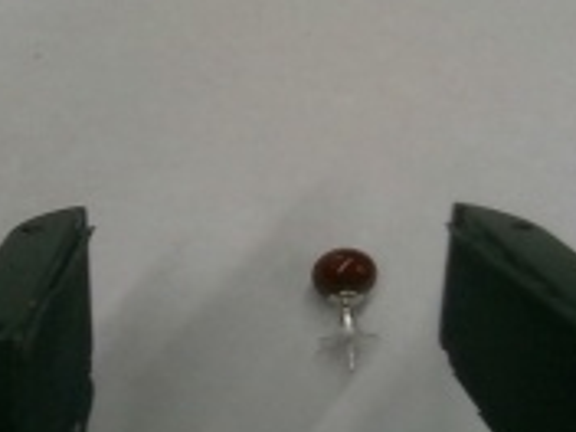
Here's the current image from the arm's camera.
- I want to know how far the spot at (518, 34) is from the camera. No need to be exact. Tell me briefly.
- Somewhere near 170 mm.
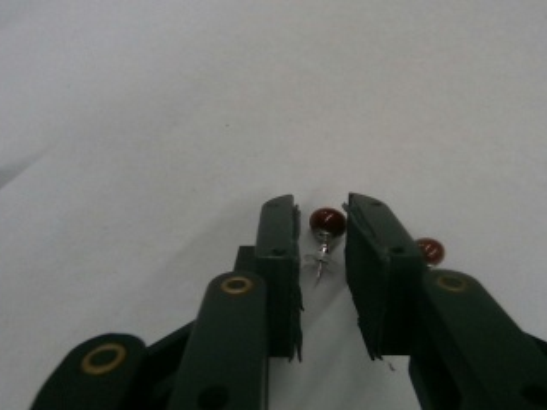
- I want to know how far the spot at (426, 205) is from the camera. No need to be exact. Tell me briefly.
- Somewhere near 123 mm.
